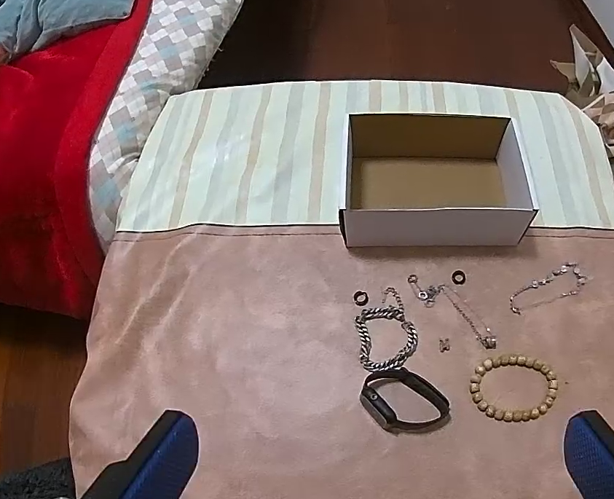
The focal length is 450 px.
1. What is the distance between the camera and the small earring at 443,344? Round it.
38 cm
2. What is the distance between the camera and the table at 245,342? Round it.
41 cm
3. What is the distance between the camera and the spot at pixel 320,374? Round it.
39 cm
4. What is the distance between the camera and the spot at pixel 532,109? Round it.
49 cm
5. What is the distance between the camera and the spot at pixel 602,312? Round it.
37 cm
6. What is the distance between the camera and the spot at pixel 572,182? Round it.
44 cm
